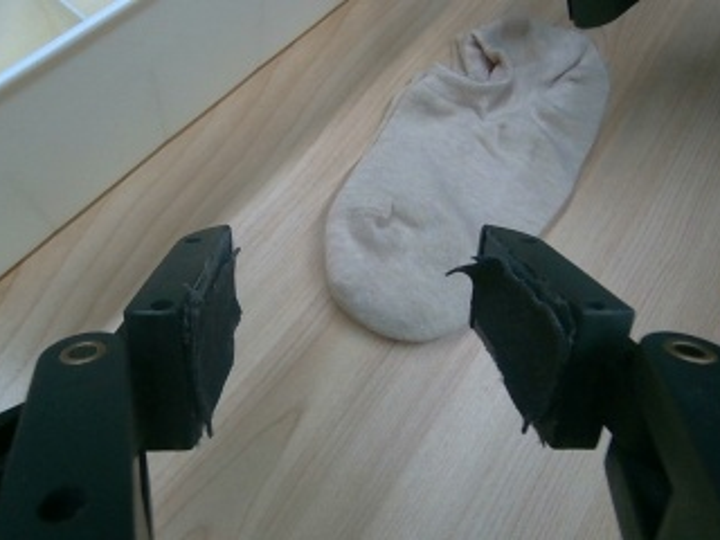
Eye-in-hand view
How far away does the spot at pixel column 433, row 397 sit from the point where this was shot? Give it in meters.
The range from the camera to the spot at pixel column 433, row 397 is 0.185 m.
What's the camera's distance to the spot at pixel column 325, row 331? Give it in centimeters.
The distance from the camera to the spot at pixel column 325, row 331 is 18.7 cm.
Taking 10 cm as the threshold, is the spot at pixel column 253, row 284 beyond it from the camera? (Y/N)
Y
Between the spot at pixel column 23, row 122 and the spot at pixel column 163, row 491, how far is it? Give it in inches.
Measured in 3D, the distance from the spot at pixel column 163, row 491 to the spot at pixel column 23, row 122 is 4.8 in.
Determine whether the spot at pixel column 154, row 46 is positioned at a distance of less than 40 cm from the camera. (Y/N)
Y
